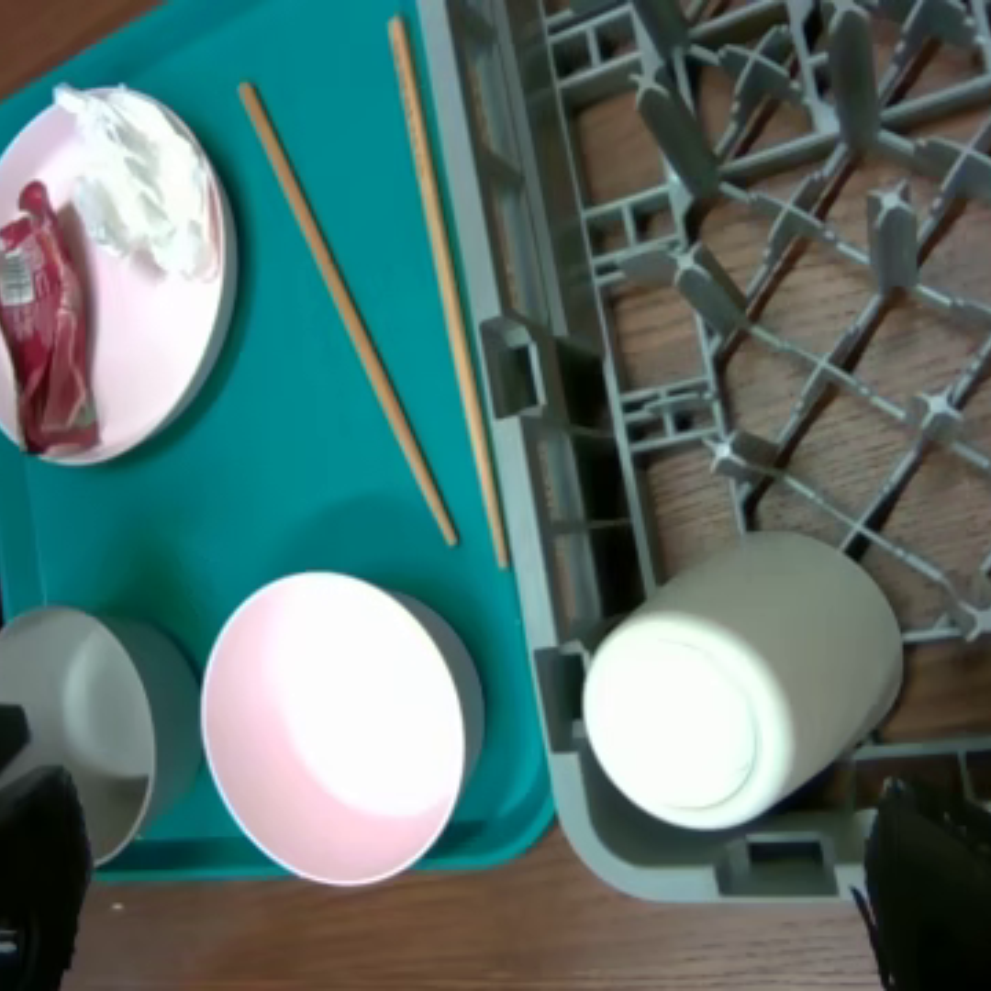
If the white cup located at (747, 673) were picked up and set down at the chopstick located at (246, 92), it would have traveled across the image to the left.
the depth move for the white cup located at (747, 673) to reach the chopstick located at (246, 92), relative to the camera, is farther
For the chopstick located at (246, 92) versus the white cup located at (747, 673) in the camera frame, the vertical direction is up.
